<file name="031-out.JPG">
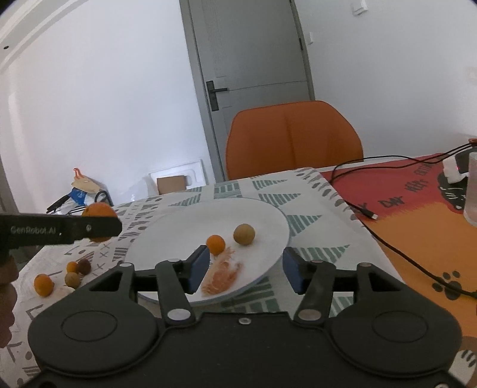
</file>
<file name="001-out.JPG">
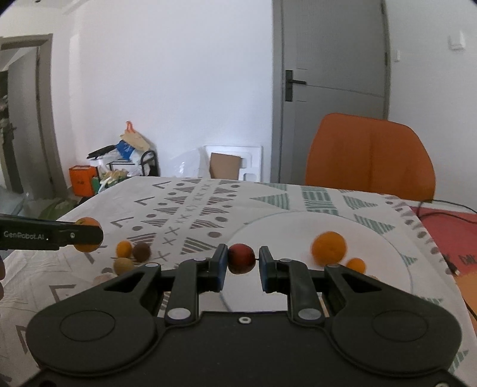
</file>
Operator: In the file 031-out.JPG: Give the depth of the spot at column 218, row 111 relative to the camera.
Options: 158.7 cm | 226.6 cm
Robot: 158.7 cm
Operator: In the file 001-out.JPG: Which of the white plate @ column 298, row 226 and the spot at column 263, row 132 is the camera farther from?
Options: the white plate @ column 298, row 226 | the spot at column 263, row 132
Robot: the spot at column 263, row 132
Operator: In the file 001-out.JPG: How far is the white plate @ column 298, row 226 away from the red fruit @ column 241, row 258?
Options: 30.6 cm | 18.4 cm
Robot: 18.4 cm
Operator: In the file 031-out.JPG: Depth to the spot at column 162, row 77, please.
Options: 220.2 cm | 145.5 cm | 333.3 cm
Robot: 145.5 cm
